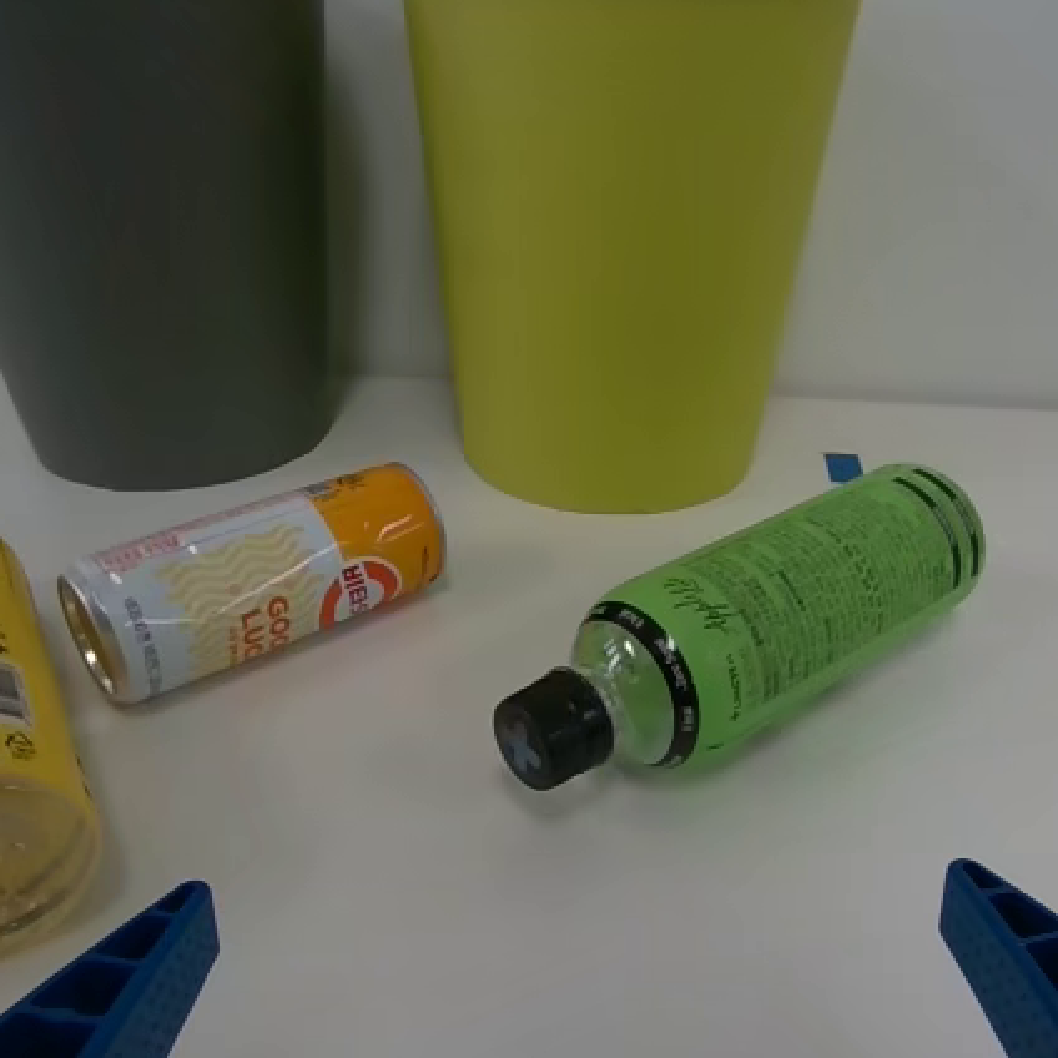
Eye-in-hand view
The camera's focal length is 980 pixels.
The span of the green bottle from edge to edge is 60 mm.
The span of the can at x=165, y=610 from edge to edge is 53 mm.
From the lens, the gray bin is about 400 mm away.
